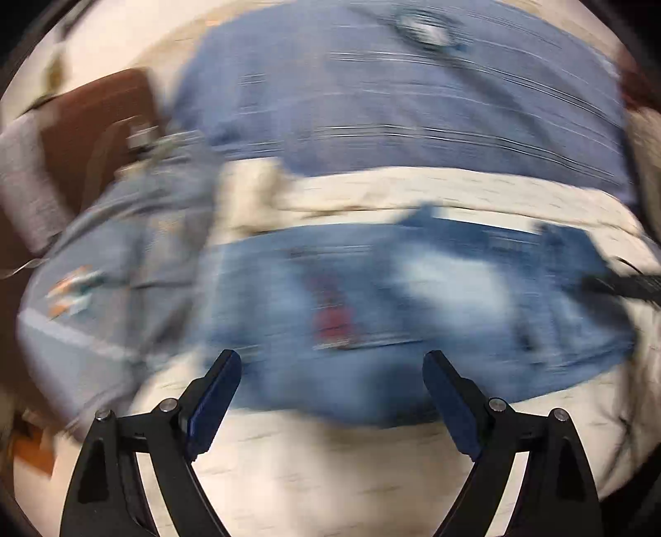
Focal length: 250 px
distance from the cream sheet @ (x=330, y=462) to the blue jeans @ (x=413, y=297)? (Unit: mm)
It's about 155 mm.
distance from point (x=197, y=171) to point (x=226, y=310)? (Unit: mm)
It's about 321 mm.
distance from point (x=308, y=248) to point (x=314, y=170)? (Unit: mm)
It's about 249 mm.
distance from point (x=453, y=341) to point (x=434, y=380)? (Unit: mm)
It's about 109 mm.
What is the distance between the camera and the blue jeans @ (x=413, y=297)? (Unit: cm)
The depth is 21.8 cm.
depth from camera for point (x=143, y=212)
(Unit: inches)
11.0 in or so.
